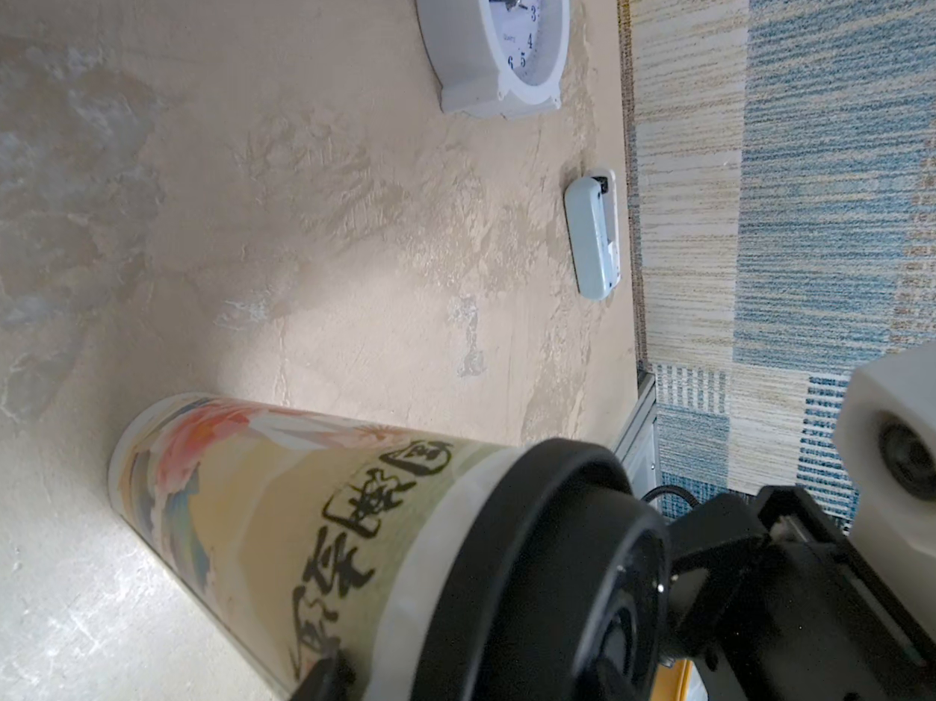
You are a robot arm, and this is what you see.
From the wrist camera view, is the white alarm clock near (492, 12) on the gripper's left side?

no

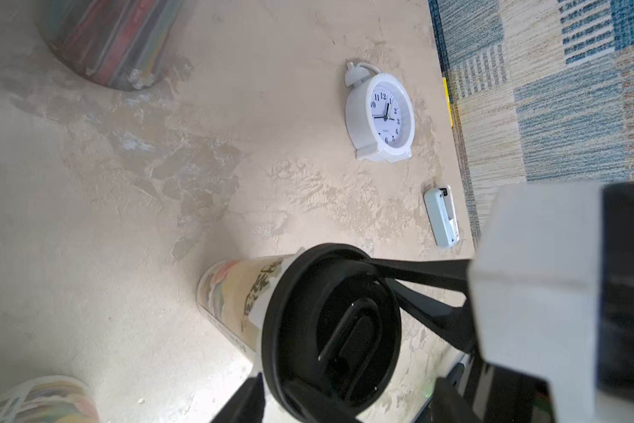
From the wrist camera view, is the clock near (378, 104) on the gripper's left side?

no

